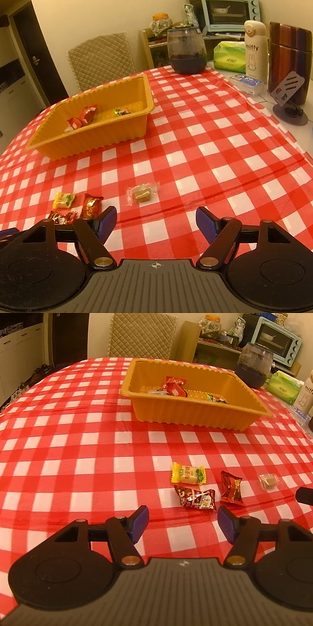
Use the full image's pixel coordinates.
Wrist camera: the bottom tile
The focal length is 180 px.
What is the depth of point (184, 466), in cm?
24.1
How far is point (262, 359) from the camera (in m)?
0.50
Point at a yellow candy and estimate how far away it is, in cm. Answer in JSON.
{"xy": [188, 477], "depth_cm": 23.0}
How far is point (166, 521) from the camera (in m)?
0.19
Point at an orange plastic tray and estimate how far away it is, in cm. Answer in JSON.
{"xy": [246, 401], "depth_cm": 36.4}
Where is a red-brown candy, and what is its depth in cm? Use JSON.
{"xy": [232, 487], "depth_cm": 22.4}
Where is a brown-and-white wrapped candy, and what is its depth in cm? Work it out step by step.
Position in the image: (197, 500)
Opposite edges: (178, 495), (215, 500)
Span in the image = sqrt((215 - 178)**2 + (500 - 495)**2) = 37 px
Physical span ~ 4.4 cm
Depth = focal length * physical span / span in the image = 180 * 4.4 / 37 = 21.4 cm
